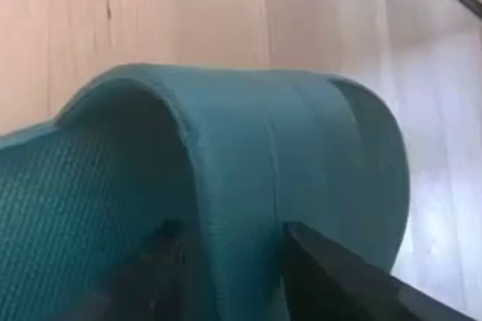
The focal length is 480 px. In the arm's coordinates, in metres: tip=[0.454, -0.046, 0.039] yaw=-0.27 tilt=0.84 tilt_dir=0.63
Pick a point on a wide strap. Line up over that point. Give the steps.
Wide strap: pixel (282, 161)
Where the gripper would land: (233, 253)
Error right in the image ≈ 0.005 m
Error up in the image ≈ 0.020 m
Image right, in the arm's axes = (cos(yaw), sin(yaw)) = (cos(-0.27), sin(-0.27)) = (0.964, -0.267)
Image up, in the arm's axes = (-sin(yaw), cos(yaw)) = (0.267, 0.964)
Move = error right · image right + error up · image up = 0.005 · (0.964, -0.267) + 0.020 · (0.267, 0.964) = (0.010, 0.018) m
New position = tip + move = (0.454, -0.046) + (0.010, 0.018) = (0.464, -0.028) m
Distance to move = √(0.010² + 0.018²) = 0.021 m
Lined up already (within 0.02 m)? 0.021 ≥ 0.02, so no
